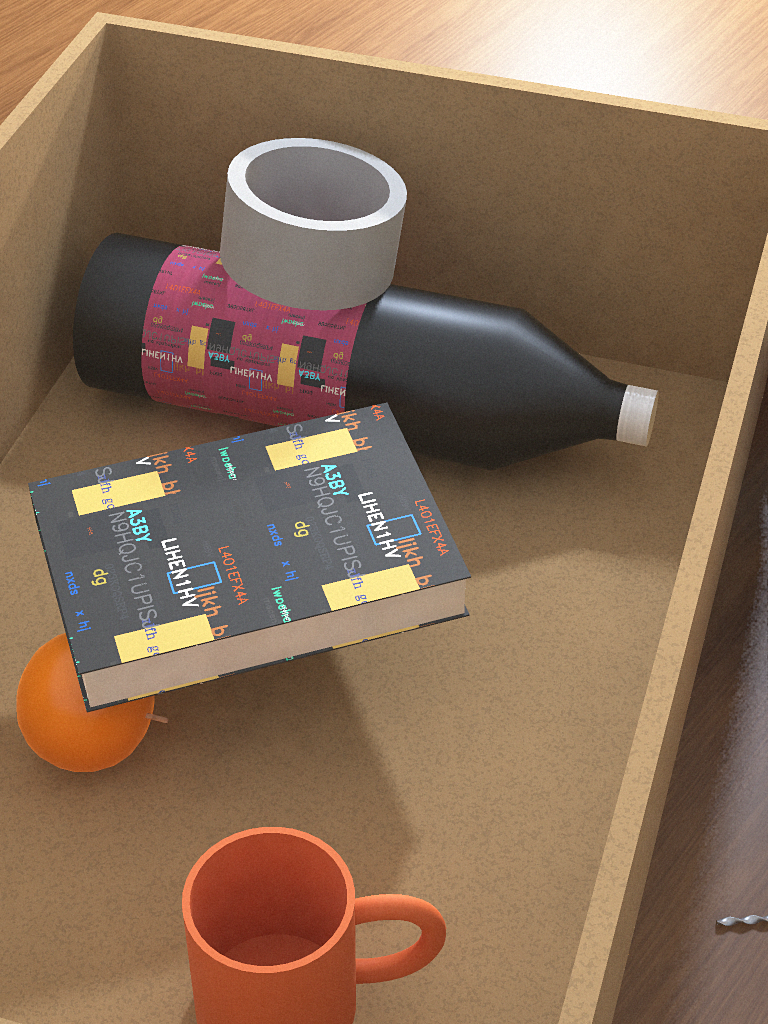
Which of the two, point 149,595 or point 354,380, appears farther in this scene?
point 354,380

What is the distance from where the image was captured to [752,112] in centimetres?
126.3

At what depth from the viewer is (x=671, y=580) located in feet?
3.059

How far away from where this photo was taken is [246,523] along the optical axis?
0.827 metres

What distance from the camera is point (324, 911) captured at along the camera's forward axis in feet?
2.458

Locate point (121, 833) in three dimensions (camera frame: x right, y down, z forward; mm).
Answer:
(-118, 144, 817)

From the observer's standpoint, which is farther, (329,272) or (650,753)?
(329,272)

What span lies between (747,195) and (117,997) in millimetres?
520

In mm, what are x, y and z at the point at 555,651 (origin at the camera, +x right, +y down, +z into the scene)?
(85, 69, 897)

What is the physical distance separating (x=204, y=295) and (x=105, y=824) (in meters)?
0.296

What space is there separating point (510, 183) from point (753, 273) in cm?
14.2

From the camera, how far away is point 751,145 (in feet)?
3.086

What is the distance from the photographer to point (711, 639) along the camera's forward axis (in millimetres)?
907

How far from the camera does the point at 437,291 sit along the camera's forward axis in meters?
1.066

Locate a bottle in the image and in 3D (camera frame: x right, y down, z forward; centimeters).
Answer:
[344,359], at (-2.1, -7.9, 94.7)

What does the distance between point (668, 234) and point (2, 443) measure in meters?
0.381

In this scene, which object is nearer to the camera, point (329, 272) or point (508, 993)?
point (508, 993)

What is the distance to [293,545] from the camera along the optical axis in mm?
817
